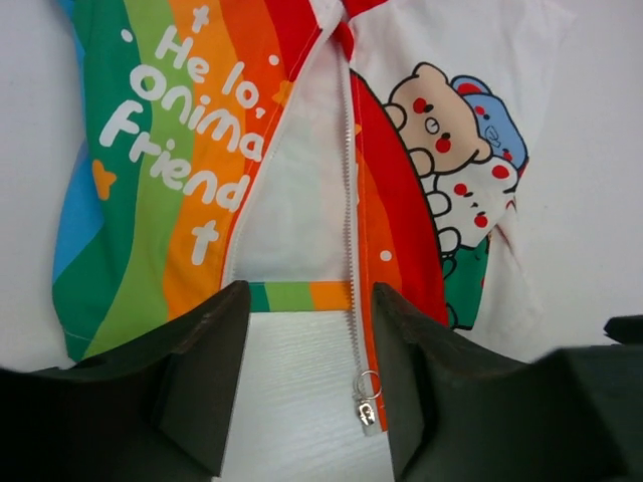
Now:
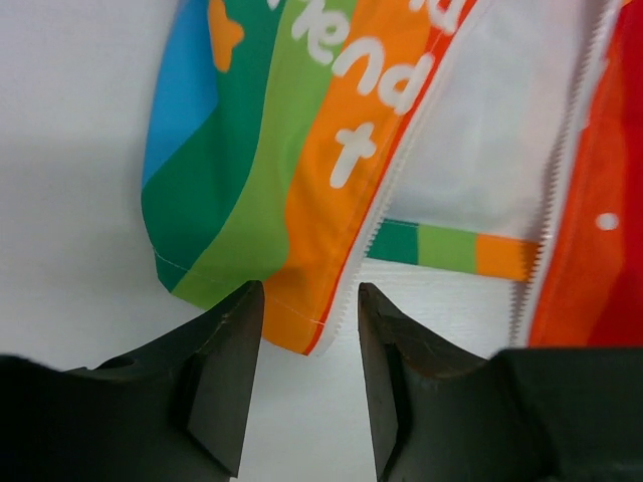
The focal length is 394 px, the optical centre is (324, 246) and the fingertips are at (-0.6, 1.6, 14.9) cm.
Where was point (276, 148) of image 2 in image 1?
[149, 244]
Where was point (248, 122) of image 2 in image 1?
[128, 230]
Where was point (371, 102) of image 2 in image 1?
[212, 208]
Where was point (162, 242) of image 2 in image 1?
[69, 323]
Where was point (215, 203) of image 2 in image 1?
[108, 288]
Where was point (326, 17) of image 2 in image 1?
[173, 162]
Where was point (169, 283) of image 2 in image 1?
[77, 357]
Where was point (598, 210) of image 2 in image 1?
[378, 249]
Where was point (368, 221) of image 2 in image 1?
[223, 283]
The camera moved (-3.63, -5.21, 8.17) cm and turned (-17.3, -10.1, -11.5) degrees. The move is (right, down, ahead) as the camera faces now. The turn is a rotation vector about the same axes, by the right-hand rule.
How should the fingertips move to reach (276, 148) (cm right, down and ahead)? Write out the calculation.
Match in image 1: (149, 244)
Lens distortion: small
Corrected for the turn = (149, 244) rotated by (17.3, 10.1, 11.5) degrees = (235, 97)
Parallax in y = 97 - 148 = -51 px
Pixels from centre = 97 - 246 = -149 px
Depth = (focal length * move down - pixels from centre * move ahead) / parallax = (394 * (-5.21) - (-149) * 8.17) / (-51) = (-2052.74 - (-1217.33)) / (-51) = -835.41 / (-51) = 16.4 cm
Right of the camera = (x - centre x) * depth / focal length = (276 - 324) * 16.4 / 394 = -2.0 cm
Down from the camera = (y - centre y) * depth / focal length = (148 - 246) * 16.4 / 394 = -4.1 cm
Offset = (right, down, depth) - fingertips = (-2.0, -4.1, 16.4) - (-0.6, 1.6, 14.9) = (-1.4, -5.7, 1.5) cm
Between the fingers? no
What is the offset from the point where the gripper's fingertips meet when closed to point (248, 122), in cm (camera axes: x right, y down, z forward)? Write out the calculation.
Match in image 1: (128, 230)
Lens distortion: small
Corrected for the turn = (128, 230) rotated by (17.3, 10.1, 11.5) degrees = (217, 78)
Parallax in y = 78 - 122 = -44 px
Pixels from centre = 78 - 246 = -168 px
Depth = (focal length * move down - pixels from centre * move ahead) / parallax = (394 * (-5.21) - (-168) * 8.17) / (-44) = (-2052.74 - (-1372.56)) / (-44) = -680.18 / (-44) = 15.5 cm
Right of the camera = (x - centre x) * depth / focal length = (248 - 324) * 15.5 / 394 = -3.0 cm
Down from the camera = (y - centre y) * depth / focal length = (122 - 246) * 15.5 / 394 = -4.9 cm
Offset = (right, down, depth) - fingertips = (-3.0, -4.9, 15.5) - (-0.6, 1.6, 14.9) = (-2.4, -6.5, 0.6) cm
Between the fingers? no
